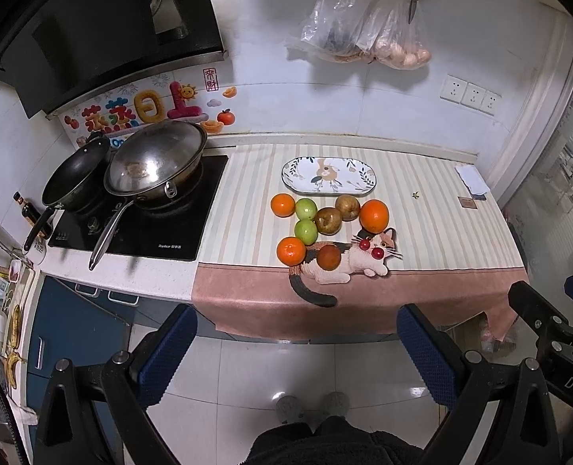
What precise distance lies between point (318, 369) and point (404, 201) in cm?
90.6

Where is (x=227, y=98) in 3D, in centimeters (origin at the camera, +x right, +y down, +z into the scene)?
(-19.6, -43.4, 68.1)

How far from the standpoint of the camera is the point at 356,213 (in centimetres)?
59.4

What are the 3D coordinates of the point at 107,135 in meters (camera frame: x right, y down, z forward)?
(-0.766, -0.412, 0.762)

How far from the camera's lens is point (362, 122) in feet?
2.386

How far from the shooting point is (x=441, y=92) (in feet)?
1.877

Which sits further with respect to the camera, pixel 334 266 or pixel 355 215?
pixel 355 215

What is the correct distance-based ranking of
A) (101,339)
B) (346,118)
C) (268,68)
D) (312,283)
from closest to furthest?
(312,283) → (268,68) → (346,118) → (101,339)

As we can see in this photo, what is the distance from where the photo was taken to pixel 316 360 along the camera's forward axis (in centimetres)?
109.6

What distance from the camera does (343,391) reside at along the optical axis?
3.244 feet

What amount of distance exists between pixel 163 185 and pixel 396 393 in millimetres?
1337

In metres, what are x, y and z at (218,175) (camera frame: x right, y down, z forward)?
(-0.216, -0.179, 0.730)

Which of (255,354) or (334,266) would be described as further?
(255,354)

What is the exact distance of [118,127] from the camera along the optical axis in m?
0.737

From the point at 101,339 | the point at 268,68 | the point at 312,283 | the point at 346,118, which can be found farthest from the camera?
the point at 101,339

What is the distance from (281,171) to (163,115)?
1.605 feet

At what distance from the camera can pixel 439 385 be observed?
0.061 meters

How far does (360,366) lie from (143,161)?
1256mm

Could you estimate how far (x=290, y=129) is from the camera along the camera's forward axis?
2.562 feet

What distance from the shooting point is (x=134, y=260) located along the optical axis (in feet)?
1.849

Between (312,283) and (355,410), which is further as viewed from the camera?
(355,410)

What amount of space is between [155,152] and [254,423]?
47.50 inches

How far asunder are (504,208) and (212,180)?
46.35 inches
